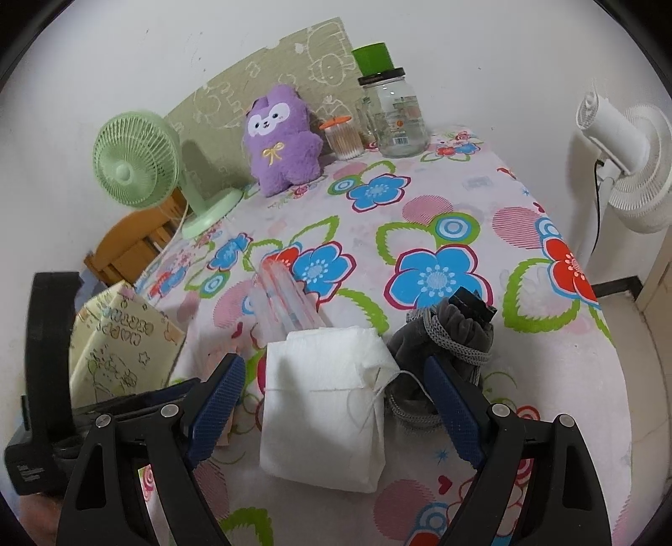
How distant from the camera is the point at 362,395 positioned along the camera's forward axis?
0.115 m

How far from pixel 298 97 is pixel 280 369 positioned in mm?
503

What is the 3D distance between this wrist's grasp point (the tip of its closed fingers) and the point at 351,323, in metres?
0.060

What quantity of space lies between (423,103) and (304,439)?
1.786 ft

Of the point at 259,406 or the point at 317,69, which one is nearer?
the point at 259,406

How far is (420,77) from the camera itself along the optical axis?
0.346 m

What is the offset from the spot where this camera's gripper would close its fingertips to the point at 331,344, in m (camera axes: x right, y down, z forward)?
(-0.002, -0.007, 0.005)

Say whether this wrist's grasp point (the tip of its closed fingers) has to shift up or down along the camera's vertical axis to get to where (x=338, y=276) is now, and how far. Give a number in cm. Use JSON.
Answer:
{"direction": "up", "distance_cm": 4.6}

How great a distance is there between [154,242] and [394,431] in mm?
1002

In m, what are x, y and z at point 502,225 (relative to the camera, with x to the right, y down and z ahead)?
(0.150, -0.055, 0.191)

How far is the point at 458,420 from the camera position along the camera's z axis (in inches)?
2.89

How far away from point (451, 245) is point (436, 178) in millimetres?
130

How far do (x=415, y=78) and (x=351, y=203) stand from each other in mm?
321

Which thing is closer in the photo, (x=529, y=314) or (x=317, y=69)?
(x=529, y=314)

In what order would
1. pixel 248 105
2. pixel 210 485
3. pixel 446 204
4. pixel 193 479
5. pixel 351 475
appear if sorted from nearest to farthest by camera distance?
pixel 193 479
pixel 351 475
pixel 210 485
pixel 446 204
pixel 248 105

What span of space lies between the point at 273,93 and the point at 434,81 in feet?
1.019

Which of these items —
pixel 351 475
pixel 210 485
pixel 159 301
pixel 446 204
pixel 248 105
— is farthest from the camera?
pixel 248 105

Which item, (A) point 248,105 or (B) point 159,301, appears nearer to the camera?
(B) point 159,301

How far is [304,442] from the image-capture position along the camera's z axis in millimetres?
115

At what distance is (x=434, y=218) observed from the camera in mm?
231

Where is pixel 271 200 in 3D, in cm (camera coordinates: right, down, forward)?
(-11.1, -15.4, 43.0)

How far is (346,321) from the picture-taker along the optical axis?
0.190 meters

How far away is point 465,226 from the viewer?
0.682ft

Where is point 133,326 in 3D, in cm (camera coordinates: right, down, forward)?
(-19.5, 3.7, 19.4)

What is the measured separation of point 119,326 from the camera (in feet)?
0.590

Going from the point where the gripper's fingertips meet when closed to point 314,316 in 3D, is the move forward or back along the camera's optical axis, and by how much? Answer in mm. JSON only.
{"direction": "forward", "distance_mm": 73}

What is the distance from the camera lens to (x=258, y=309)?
235mm
